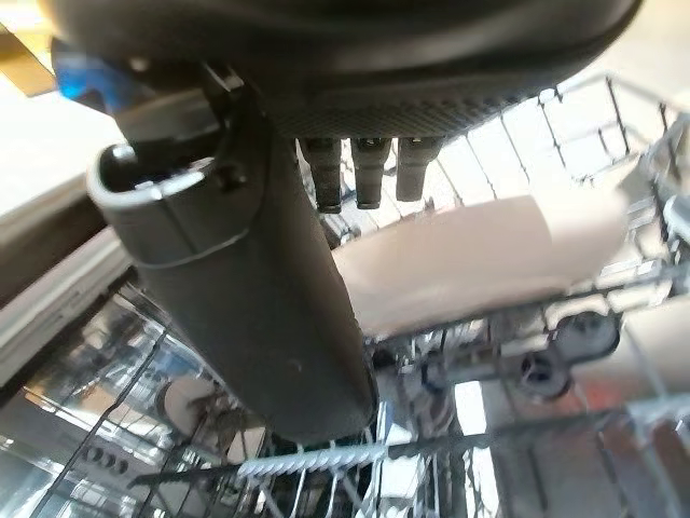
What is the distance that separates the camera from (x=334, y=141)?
112 millimetres

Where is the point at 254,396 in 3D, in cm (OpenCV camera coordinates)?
(-2.0, 2.9, 7.5)

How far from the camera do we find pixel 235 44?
0.04 meters

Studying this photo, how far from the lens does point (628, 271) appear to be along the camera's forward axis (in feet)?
0.82

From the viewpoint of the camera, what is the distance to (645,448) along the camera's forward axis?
0.18 metres

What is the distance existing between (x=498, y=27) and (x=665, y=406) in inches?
9.86

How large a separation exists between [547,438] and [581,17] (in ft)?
0.61

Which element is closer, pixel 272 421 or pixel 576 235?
pixel 272 421

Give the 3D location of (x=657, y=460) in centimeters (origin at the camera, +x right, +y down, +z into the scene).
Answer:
(17.8, 10.8, 18.2)

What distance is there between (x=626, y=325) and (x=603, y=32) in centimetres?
25.9

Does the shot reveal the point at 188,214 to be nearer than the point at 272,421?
Yes

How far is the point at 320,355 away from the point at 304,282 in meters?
0.02

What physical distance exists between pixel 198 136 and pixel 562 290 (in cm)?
18.9

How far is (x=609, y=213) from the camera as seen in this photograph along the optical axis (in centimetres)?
16.5

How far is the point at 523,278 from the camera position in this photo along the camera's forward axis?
6.61 inches

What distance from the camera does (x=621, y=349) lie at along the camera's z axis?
21.3 cm

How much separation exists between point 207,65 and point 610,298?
30.4 cm

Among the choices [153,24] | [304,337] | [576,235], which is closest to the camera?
[153,24]

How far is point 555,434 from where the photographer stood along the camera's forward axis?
0.16 meters

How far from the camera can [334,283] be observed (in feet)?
0.24

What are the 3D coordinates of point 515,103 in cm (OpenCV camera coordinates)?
(3.2, -3.1, 6.1)

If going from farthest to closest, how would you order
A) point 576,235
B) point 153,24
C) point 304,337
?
1. point 576,235
2. point 304,337
3. point 153,24

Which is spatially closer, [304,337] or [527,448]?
[304,337]
